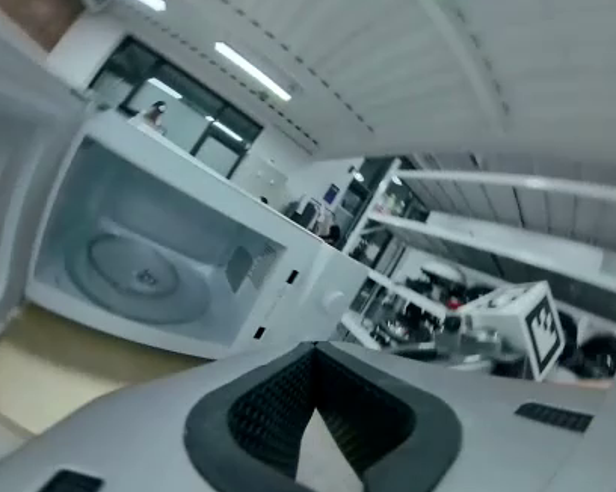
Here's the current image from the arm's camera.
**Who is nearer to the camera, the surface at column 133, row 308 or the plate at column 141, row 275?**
The surface at column 133, row 308.

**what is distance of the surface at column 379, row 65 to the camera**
200.0cm.

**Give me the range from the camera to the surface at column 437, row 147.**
245.3cm.

